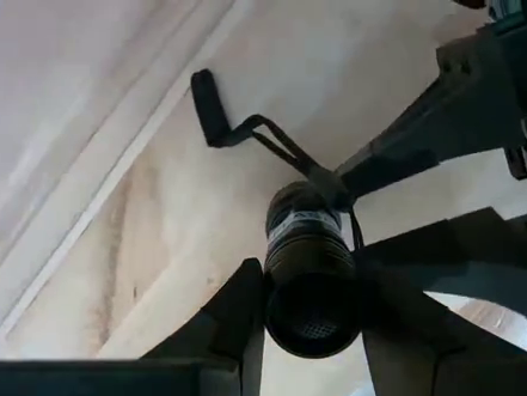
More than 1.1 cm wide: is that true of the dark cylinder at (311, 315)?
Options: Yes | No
Yes
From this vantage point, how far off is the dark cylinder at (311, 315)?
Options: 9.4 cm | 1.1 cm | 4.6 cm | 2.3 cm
9.4 cm
